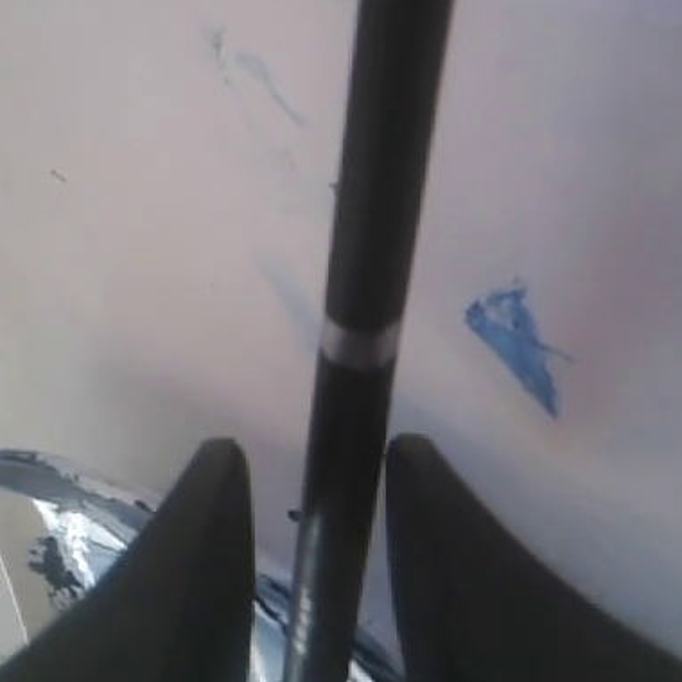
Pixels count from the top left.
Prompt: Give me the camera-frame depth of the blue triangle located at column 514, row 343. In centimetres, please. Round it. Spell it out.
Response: Fourteen centimetres

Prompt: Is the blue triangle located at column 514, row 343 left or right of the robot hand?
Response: Right

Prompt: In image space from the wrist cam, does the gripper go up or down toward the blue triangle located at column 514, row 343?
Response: Up

